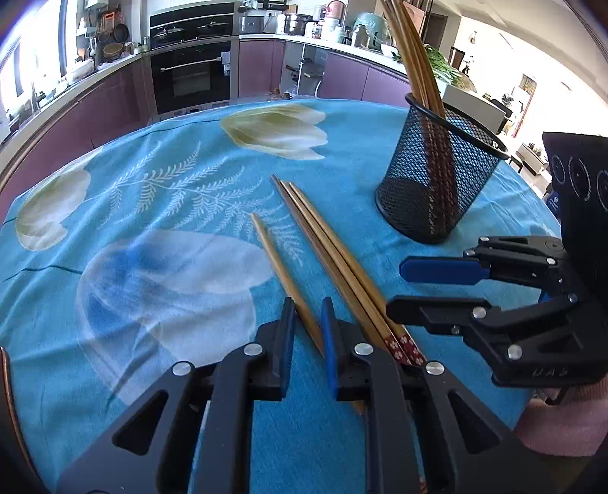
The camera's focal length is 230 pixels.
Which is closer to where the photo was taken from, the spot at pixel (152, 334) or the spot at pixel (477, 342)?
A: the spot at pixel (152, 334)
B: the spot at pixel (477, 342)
B
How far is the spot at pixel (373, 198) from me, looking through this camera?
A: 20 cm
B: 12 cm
A
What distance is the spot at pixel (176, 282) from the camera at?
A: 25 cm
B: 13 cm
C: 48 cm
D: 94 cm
B
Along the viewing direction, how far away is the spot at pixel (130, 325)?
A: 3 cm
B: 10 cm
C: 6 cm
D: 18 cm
B
